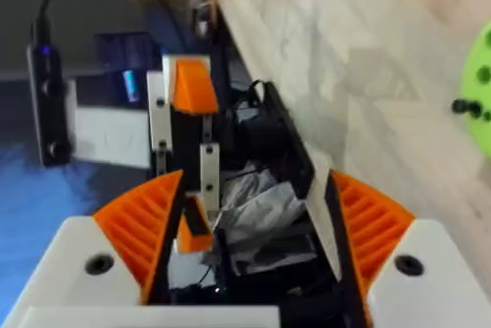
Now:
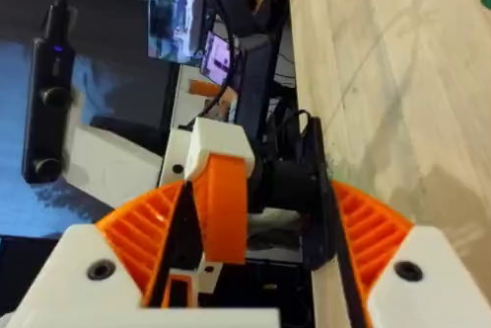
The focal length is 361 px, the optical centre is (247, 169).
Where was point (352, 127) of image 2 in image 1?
[294, 68]
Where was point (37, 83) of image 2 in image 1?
[34, 74]
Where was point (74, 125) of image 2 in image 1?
[72, 109]
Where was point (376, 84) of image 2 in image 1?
[299, 25]
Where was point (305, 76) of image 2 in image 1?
[252, 60]
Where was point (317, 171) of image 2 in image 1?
[281, 118]
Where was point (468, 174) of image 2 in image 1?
[369, 35]
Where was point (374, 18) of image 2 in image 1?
out of view
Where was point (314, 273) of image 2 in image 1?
[305, 201]
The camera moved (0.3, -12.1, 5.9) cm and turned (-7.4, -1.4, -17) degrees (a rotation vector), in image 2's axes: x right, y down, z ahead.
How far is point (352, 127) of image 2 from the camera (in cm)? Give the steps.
Match in image 1: (294, 68)
Lens distortion: small
Corrected for the turn = (294, 68) rotated by (7.4, 1.4, 17) degrees = (341, 36)
Shift in y = 36 − 127 = -91 px
Pixels from centre = 36 − 169 = -133 px
Depth = (focal length × move down − pixels from centre × move ahead) ÷ shift = (361 × (-12.1) − (-133) × 5.9) ÷ (-91) = (-4368.1 − (-784.7)) ÷ (-91) = -3583.4 ÷ (-91) = 39.4 cm
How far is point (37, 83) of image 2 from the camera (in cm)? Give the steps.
Match in image 1: (34, 74)
Lens distortion: small
Corrected for the turn = (34, 74) rotated by (7.4, 1.4, 17) degrees = (80, -36)
Shift in y = -36 − 83 = -119 px
Pixels from centre = -36 − 169 = -205 px
Depth = (focal length × move down − pixels from centre × move ahead) ÷ shift = (361 × (-12.1) − (-205) × 5.9) ÷ (-119) = (-4368.1 − (-1209.5)) ÷ (-119) = -3158.6 ÷ (-119) = 26.5 cm
